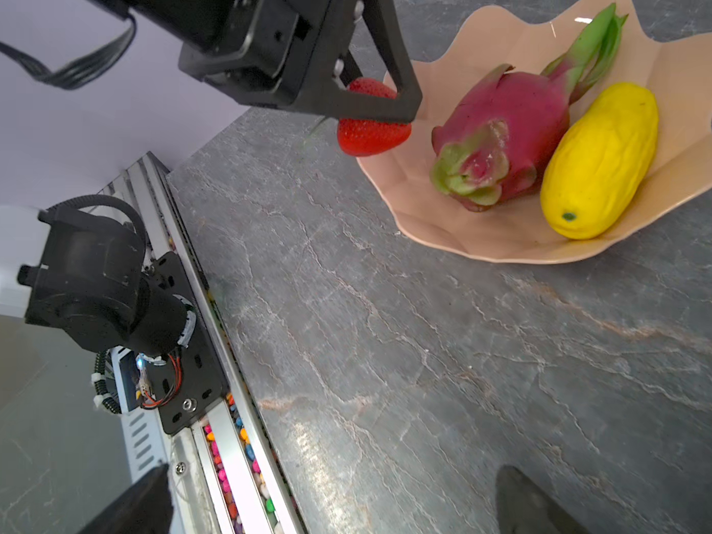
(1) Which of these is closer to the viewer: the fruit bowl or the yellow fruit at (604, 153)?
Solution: the yellow fruit
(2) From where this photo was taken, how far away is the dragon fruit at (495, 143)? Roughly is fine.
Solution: 0.24 m
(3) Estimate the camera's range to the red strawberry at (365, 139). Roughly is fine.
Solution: 0.18 m
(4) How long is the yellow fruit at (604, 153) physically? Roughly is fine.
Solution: 0.11 m
